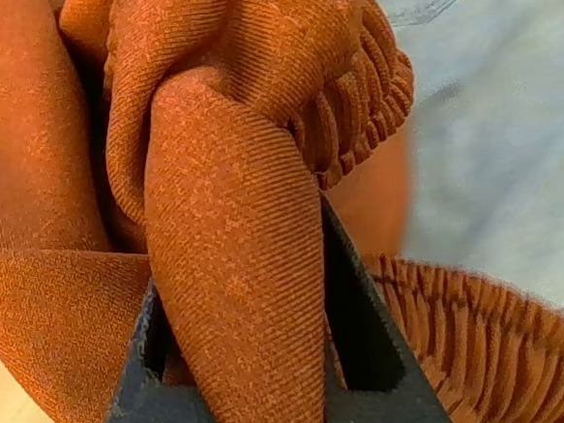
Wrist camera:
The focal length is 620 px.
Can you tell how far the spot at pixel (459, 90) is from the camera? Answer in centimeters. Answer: 45.2 cm
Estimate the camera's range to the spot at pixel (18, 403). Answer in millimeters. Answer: 1340 mm
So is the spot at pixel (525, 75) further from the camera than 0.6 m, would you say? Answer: No
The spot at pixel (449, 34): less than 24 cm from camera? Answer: No
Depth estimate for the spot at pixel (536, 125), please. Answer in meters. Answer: 0.430 m
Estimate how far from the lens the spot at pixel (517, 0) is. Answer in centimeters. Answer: 44.5 cm
